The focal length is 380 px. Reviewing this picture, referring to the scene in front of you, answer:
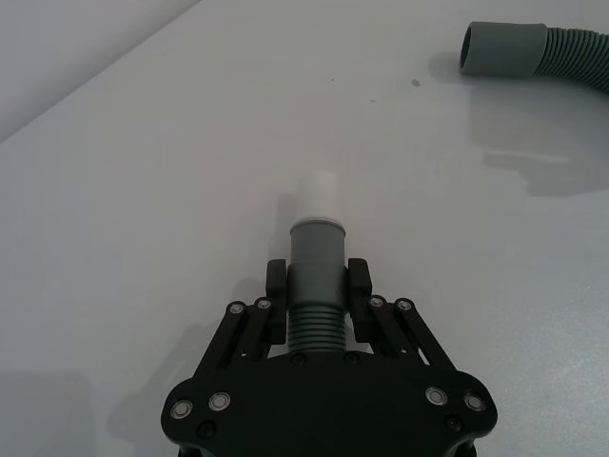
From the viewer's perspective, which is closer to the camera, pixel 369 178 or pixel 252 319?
pixel 252 319

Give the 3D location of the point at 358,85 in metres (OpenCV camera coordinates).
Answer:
(0.033, -0.087, 0.224)

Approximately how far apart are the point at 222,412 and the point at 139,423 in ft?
0.232

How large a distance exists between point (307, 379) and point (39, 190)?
0.174m

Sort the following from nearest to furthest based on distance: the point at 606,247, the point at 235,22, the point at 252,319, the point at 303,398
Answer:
the point at 303,398, the point at 252,319, the point at 606,247, the point at 235,22

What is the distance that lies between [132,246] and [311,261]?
0.087 metres

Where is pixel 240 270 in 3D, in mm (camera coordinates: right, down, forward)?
(-29, 19, 172)

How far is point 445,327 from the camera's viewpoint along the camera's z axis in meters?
0.157

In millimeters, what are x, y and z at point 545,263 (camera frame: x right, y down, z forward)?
(115, 16, 176)

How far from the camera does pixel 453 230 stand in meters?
0.179

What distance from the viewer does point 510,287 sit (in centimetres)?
16.9

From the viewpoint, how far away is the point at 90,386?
0.147 meters

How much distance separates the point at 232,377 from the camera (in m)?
0.103

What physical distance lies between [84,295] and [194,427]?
0.104 meters

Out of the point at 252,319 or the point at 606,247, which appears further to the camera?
the point at 606,247

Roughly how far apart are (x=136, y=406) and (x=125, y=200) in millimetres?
97

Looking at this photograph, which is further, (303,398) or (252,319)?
(252,319)

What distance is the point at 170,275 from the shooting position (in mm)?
170

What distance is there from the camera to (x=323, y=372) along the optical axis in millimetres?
103

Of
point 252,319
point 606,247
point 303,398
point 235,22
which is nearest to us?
point 303,398

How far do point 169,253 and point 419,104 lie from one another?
0.162 meters

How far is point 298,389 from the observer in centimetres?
9.8

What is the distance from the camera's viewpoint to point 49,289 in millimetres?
164
